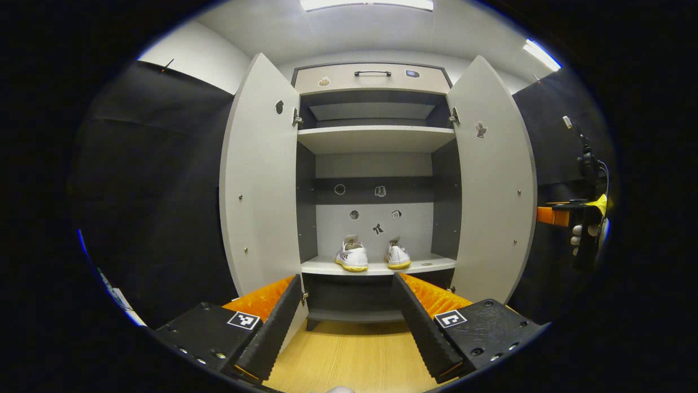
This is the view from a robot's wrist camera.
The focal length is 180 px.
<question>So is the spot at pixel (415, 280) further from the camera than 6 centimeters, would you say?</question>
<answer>Yep</answer>
